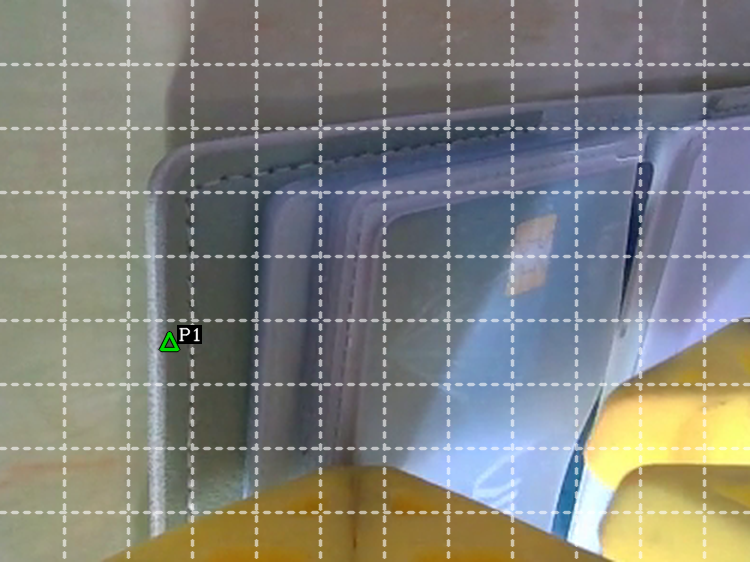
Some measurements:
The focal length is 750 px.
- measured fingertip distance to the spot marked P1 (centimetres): 3.0
